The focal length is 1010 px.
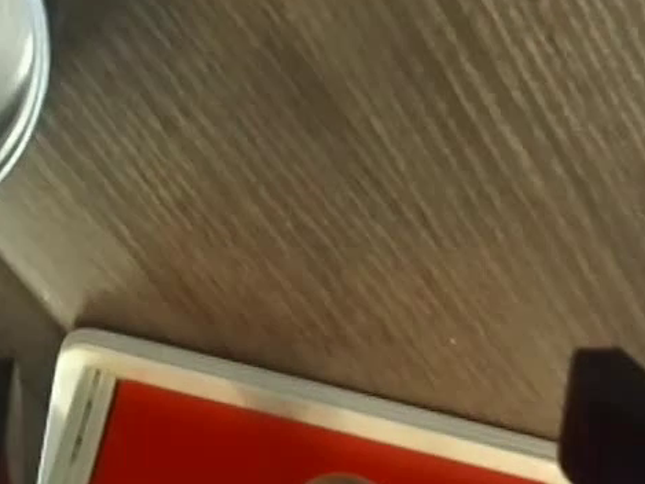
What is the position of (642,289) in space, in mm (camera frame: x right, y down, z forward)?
(73, 11, 254)

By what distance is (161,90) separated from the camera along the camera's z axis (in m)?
0.233

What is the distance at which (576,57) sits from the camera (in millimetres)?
226

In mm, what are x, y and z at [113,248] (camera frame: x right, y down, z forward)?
(-54, 1, 256)

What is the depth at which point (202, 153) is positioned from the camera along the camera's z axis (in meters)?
0.241

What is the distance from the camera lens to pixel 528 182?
24.1 cm

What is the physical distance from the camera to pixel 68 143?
9.52 inches

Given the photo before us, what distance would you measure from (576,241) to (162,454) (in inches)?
4.33

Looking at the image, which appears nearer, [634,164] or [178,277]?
[634,164]

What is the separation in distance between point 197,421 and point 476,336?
0.073 metres

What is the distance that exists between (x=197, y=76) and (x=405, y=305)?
0.078 metres

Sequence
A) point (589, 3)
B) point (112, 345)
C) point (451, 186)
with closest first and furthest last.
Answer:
point (589, 3), point (451, 186), point (112, 345)

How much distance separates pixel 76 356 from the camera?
263mm

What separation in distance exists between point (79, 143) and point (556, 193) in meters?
0.111

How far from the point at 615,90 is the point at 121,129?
0.356ft

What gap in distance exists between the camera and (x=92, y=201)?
9.84 inches

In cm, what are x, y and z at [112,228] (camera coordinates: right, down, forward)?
(-5.4, -0.3, 25.4)

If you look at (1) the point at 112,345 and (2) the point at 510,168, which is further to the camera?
(1) the point at 112,345

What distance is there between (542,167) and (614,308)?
43 mm

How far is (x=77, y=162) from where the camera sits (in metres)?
0.244

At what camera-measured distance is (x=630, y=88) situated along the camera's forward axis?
0.229 m

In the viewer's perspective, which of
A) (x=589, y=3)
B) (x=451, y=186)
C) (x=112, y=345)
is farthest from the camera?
(x=112, y=345)

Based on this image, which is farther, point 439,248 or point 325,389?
point 325,389
